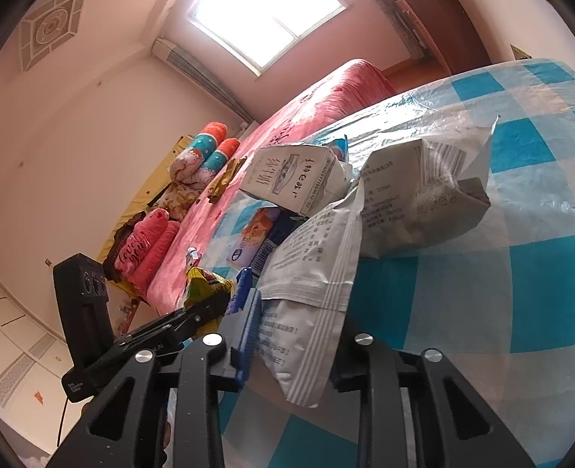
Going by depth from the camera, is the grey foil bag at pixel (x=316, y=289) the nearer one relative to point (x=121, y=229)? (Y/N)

Y

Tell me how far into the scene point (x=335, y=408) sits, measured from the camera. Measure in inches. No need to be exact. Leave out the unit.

4

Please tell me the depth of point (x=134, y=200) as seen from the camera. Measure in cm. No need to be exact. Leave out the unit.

205

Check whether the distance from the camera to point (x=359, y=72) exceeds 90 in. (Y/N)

N

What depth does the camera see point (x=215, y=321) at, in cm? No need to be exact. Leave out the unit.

19

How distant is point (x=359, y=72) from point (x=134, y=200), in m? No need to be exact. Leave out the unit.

2.33

